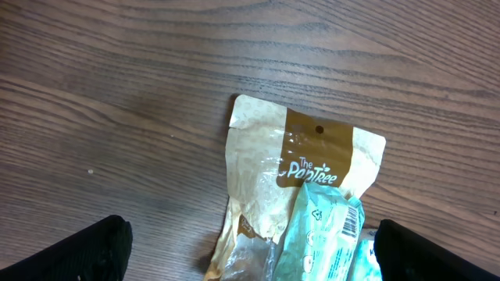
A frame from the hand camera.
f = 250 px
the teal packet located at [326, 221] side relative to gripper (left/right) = right
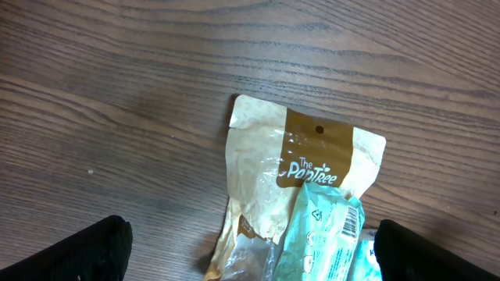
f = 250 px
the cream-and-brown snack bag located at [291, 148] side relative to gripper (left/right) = right
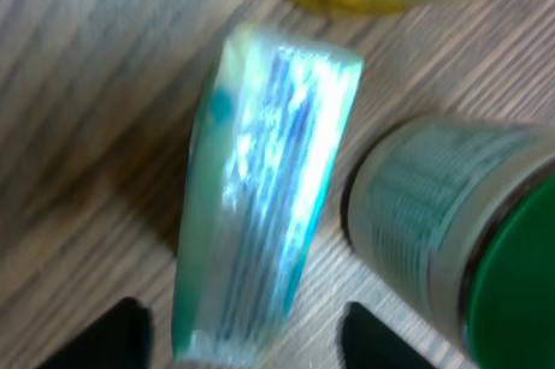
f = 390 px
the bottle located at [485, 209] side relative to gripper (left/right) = right
